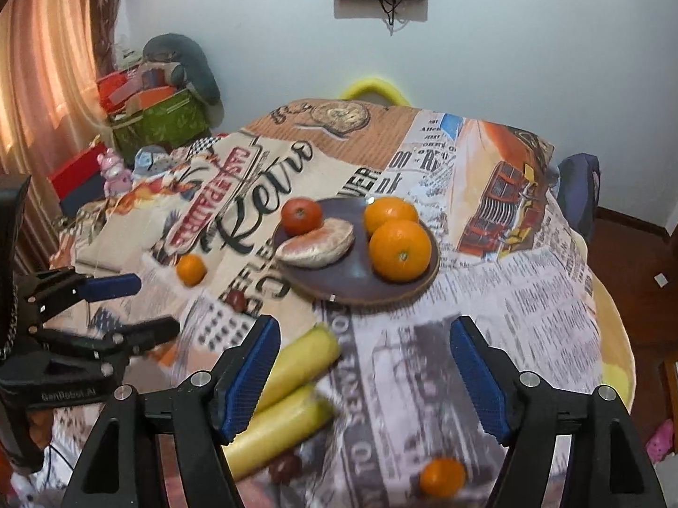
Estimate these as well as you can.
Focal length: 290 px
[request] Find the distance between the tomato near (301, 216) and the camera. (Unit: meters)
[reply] The camera is 0.322 m from the tomato near (301, 216).
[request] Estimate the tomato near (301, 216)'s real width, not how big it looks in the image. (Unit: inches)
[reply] Around 1.9 in across.
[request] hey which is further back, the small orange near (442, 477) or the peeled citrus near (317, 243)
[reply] The peeled citrus is deeper.
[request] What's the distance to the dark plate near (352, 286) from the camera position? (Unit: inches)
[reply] I'd estimate 11.7 in.
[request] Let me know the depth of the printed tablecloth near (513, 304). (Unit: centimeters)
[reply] The printed tablecloth near (513, 304) sits about 28.3 cm away.
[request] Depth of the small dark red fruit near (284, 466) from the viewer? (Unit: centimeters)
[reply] The camera is 16.6 cm from the small dark red fruit near (284, 466).
